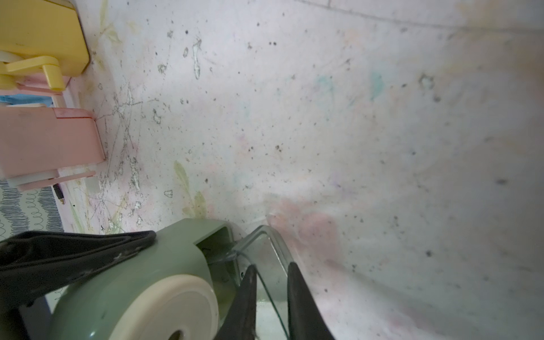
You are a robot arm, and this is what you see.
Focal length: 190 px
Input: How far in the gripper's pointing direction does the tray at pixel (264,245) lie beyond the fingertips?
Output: 25 millimeters
